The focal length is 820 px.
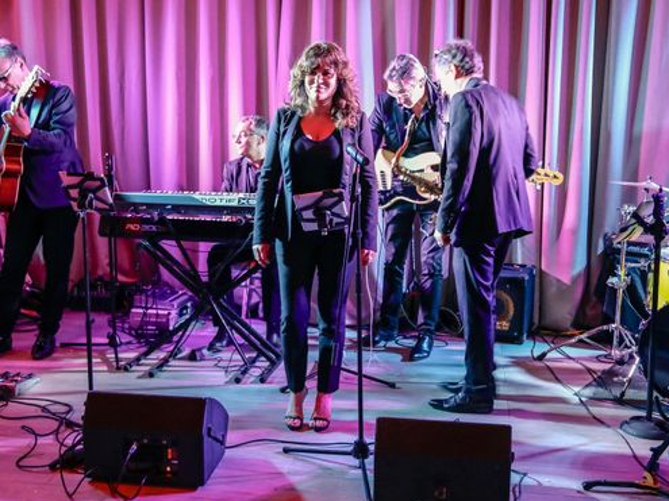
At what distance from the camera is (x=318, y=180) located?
3249mm

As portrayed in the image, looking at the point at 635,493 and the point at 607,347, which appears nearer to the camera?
the point at 635,493

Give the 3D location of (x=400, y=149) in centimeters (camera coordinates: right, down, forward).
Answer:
(38, -58, 471)

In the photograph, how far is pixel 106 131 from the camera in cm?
569

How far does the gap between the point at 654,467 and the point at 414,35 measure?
3.08 m

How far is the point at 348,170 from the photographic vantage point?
332 centimetres

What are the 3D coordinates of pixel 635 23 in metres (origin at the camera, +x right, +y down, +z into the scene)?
(1.77, -1.34, 4.91)

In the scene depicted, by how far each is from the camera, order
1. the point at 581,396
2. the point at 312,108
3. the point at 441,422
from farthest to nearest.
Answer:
the point at 581,396, the point at 312,108, the point at 441,422

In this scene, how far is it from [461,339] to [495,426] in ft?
7.88

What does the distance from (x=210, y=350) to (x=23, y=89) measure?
1760 mm

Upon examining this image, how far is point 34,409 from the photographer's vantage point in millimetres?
3721

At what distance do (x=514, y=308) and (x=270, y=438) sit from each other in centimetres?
205

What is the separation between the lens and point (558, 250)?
5124 mm

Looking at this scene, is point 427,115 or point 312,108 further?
point 427,115

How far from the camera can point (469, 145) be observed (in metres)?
3.45

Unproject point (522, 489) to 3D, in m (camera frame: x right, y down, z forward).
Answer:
(0.67, 0.86, 2.98)

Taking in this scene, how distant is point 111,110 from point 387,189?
2.12 metres

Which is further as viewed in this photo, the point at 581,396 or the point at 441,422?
the point at 581,396

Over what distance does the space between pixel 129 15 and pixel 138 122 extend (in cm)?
71

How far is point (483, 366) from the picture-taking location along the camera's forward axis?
12.1 feet

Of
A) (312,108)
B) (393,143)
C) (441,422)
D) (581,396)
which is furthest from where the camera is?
(393,143)

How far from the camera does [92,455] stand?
2.94 metres

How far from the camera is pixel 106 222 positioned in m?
4.21
